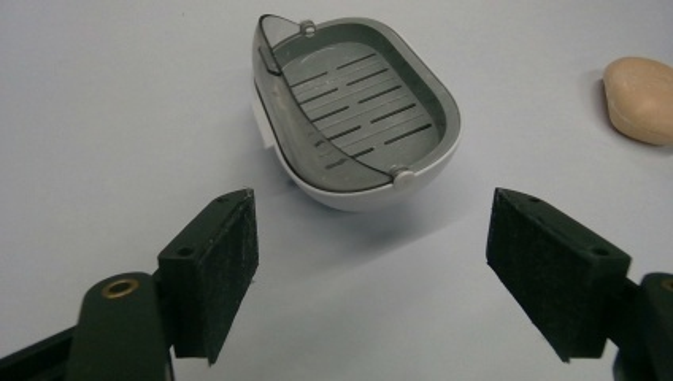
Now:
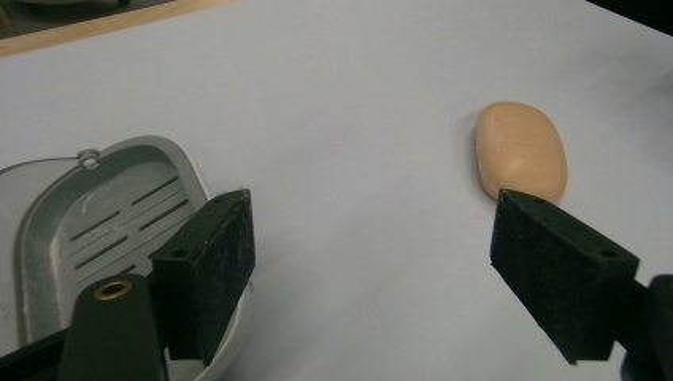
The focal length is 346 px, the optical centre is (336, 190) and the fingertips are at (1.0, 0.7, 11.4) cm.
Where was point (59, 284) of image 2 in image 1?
[288, 113]
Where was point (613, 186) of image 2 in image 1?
out of view
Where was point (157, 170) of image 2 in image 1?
[359, 47]
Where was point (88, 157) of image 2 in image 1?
[309, 26]
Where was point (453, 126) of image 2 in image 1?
[577, 77]
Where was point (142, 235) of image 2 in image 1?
[350, 88]
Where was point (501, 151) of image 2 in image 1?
[635, 90]
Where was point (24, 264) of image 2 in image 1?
[264, 92]
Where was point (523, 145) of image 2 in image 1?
[656, 86]
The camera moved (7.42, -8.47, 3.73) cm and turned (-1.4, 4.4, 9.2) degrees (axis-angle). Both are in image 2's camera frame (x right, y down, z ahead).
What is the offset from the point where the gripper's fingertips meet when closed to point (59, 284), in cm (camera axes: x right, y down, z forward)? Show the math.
In image 1: (288, 113)
Lens distortion: small
With the camera's turn undone = (288, 113) rotated by (1.4, -4.4, -9.2) degrees = (248, 114)
Shift in x = 248 - 59 = 189 px
Pixels from centre = 248 - 336 = -88 px
Depth = (focal length · move right - pixels from centre · move ahead) / shift = (346 · 7.42 - (-88) · 3.73) / 189 = (2567.32 - (-328.24)) / 189 = 2895.56 / 189 = 15.3 cm
Right of the camera ≈ -12.4 cm
Down from the camera ≈ 4.2 cm
Offset = (right, down, depth) - fingertips = (-12.4, 4.2, 15.3) - (1.0, 0.7, 11.4) = (-13.4, 3.5, 3.9) cm
Would closing now pinch that exact spot? no
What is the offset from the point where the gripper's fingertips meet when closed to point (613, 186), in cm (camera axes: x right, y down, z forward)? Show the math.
In image 1: out of view, so can't triangulate
Estimated depth ≈ 24.0 cm
Right of the camera ≈ 19.4 cm
Down from the camera ≈ -0.3 cm
Offset = (right, down, depth) - fingertips = (19.4, -0.3, 24.0) - (1.0, 0.7, 11.4) = (18.4, -1.0, 12.6) cm
Would closing now pinch that exact spot? no
